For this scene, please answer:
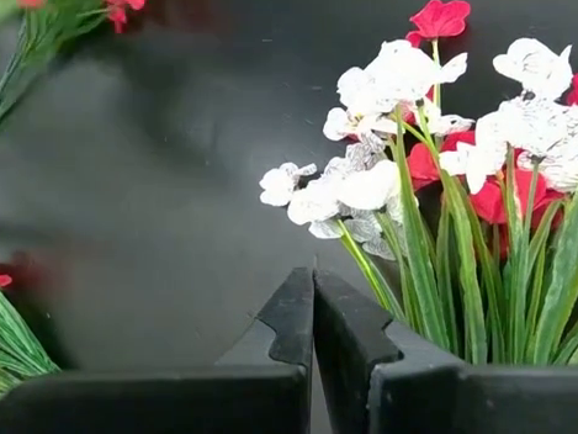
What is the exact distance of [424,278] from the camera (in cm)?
16.6

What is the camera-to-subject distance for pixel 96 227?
0.32 metres

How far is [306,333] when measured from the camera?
0.07m

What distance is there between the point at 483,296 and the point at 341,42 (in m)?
0.17

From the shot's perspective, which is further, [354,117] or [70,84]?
[70,84]

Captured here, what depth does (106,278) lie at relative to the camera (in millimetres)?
307

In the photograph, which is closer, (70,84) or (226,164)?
(226,164)

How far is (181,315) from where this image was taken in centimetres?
26.4

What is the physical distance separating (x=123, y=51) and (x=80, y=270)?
0.19 m

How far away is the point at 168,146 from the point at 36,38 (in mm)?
245

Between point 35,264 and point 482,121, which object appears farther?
point 35,264

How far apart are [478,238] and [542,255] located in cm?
2.2

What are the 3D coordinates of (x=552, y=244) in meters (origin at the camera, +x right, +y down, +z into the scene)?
(0.096, 0.010, 0.148)

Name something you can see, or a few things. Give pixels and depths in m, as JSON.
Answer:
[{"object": "stems", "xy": [470, 280], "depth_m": 0.155}]

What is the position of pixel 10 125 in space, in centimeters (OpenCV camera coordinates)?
(-30.9, -10.2, 43.3)

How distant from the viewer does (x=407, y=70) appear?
16.0 centimetres

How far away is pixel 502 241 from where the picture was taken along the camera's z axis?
0.520 feet

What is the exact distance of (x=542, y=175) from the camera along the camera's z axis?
140 mm
